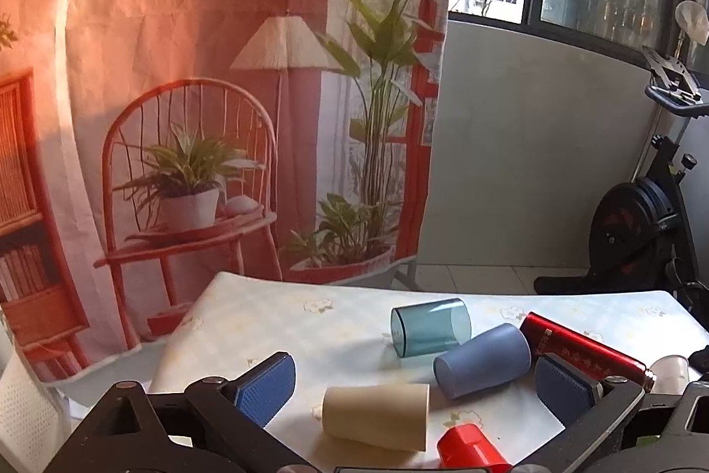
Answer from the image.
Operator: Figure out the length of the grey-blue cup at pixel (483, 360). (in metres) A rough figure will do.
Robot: 0.12 m.
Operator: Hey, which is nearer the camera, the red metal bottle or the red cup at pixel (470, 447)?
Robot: The red cup.
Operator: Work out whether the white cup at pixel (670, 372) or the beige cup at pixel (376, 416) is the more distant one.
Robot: The white cup.
